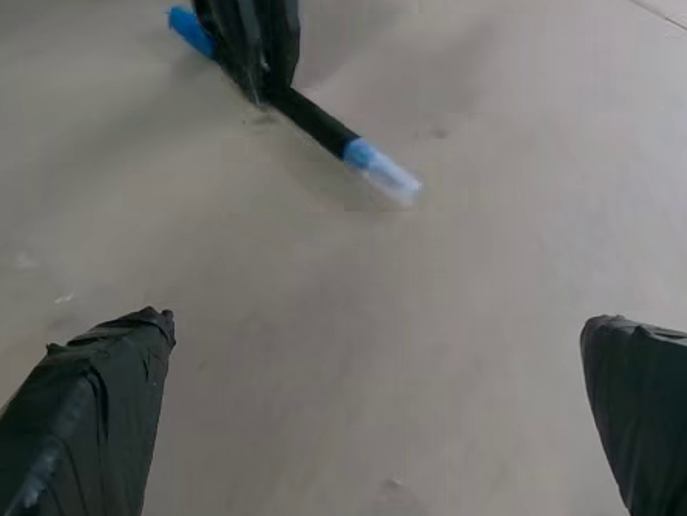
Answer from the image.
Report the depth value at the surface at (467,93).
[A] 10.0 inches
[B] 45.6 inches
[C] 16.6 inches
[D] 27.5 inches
[A] 10.0 inches
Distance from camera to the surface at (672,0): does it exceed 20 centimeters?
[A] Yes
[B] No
[A] Yes
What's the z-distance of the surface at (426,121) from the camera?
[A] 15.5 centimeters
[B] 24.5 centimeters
[B] 24.5 centimeters
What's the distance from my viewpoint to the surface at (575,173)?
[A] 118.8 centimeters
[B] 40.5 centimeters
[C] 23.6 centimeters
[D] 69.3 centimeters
[C] 23.6 centimeters
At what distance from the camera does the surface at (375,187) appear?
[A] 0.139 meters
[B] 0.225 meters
[B] 0.225 meters
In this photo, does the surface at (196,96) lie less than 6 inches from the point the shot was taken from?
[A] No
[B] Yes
[A] No
